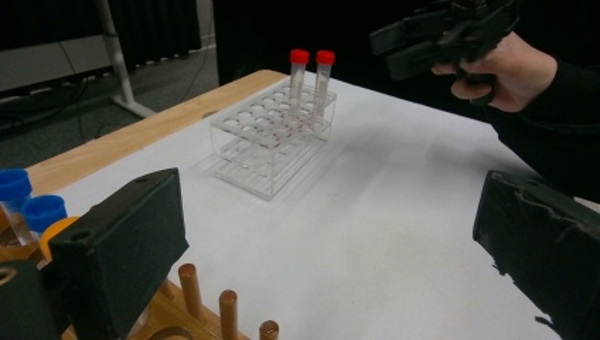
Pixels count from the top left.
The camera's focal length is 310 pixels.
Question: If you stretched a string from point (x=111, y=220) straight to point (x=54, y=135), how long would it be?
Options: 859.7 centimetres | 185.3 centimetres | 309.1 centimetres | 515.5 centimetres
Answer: 185.3 centimetres

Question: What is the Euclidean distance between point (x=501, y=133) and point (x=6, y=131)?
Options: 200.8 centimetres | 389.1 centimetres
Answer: 200.8 centimetres

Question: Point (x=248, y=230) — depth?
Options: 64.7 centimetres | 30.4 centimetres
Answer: 30.4 centimetres

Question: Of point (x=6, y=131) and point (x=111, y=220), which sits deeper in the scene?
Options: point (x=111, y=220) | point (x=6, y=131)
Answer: point (x=6, y=131)

